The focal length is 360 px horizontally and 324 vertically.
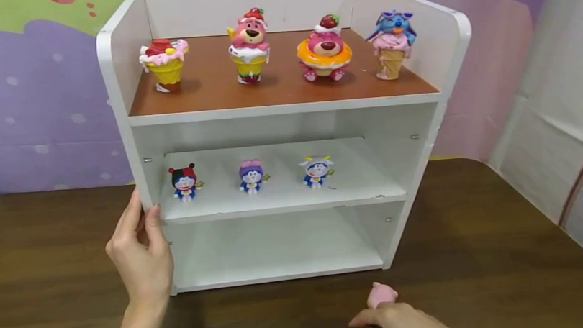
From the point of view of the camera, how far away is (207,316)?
49.4 centimetres

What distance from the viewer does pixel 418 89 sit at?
15.28 inches

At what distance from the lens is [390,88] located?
1.271 ft

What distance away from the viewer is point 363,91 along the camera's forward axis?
15.02 inches

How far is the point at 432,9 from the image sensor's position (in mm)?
358

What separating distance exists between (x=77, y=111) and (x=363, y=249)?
51.9cm

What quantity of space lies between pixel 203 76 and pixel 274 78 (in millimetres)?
77

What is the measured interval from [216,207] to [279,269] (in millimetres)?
171

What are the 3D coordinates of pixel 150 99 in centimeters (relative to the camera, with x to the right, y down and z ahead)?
(-14.0, -7.1, 34.1)

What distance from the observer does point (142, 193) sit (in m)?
0.37

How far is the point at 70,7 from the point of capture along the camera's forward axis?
44.8 centimetres

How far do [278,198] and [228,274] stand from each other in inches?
6.50

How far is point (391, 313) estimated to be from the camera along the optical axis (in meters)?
0.42

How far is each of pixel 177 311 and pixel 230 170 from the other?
0.23 m

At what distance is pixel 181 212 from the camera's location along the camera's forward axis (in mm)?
416

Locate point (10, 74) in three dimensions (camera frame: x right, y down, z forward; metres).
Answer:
(-0.422, -0.148, 0.489)

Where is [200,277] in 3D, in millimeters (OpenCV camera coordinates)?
(-128, 177, 514)

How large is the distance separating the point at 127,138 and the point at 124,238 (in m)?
0.11
